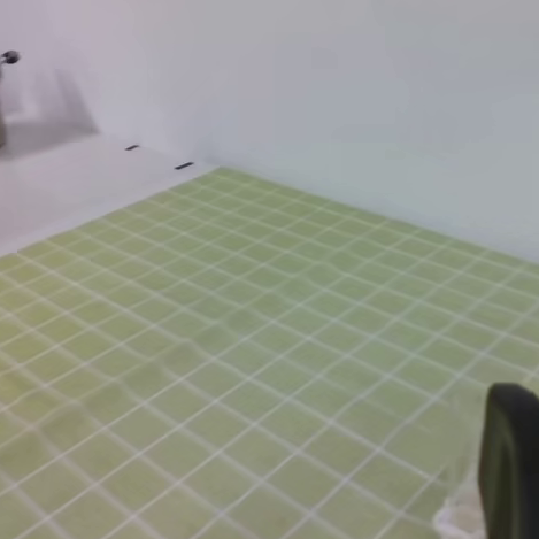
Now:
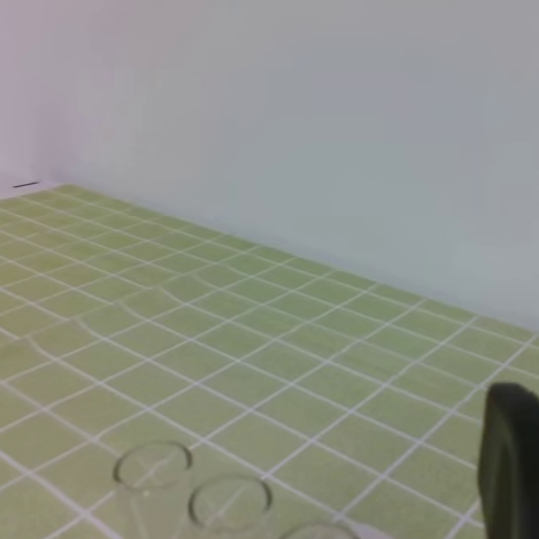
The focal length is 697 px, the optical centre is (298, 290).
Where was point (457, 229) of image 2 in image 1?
out of view
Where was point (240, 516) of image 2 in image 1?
[426, 424]
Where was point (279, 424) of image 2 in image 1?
[437, 365]
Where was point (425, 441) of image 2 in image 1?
[538, 375]
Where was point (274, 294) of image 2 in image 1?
[410, 264]
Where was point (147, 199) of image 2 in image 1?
[290, 179]
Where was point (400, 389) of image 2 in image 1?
[516, 337]
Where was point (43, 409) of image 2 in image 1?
[280, 358]
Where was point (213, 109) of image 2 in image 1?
[349, 113]
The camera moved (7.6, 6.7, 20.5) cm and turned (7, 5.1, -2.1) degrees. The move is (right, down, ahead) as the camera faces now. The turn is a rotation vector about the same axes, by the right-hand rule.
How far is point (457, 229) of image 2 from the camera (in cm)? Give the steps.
Match in image 1: out of view, so can't triangulate
Estimated depth ~ 56.8 cm
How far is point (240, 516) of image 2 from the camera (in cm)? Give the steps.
Match in image 1: (426, 424)
Lens distortion: small
Without the rotation = (426, 424) rotated by (-7, -5.1, 2.1) degrees = (359, 516)
Disparity in x = 359 - 240 = 119 px
Pixels from centre = 359 - 298 = 61 px
Depth = (focal length * move right - pixels from centre * move ahead) / disparity = (697 * 7.6 - 61 * 20.5) / 119 = (5297.2 - 1250.5) / 119 = 4046.7 / 119 = 34.0 cm
